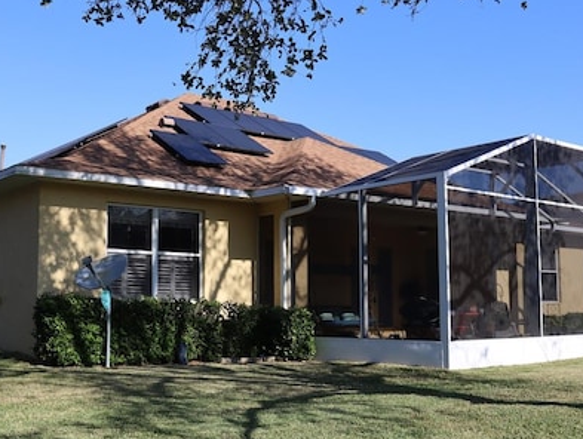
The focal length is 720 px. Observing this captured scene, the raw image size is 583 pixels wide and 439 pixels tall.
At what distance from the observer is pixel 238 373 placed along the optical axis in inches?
417

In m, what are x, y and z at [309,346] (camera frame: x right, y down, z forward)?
(0.31, 2.26, 12.91)

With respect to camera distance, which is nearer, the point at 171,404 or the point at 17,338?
the point at 171,404

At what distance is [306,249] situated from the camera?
13922 millimetres

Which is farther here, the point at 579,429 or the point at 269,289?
the point at 269,289

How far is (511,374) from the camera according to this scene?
1086cm

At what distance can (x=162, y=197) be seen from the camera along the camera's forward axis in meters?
13.1

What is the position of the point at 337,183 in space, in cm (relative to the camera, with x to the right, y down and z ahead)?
(90, -72, 1449)

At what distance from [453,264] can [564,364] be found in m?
2.84

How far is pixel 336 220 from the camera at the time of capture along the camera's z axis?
13592mm

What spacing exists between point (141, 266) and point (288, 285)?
2.79 meters

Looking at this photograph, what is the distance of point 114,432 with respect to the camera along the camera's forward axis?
6.26 m

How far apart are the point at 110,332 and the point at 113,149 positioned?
13.2ft

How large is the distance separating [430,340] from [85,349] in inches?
211

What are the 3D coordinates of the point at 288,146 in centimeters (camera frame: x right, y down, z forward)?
(-8, -172, 1703)

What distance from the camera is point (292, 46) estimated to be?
1024cm

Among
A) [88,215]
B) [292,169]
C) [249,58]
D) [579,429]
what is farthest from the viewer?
[292,169]

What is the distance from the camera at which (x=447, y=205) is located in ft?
37.8

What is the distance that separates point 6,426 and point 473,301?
770 centimetres

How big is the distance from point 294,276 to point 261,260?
34.7 inches

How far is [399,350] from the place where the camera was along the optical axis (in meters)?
12.0

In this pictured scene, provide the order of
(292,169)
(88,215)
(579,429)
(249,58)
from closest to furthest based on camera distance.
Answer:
(579,429) < (249,58) < (88,215) < (292,169)
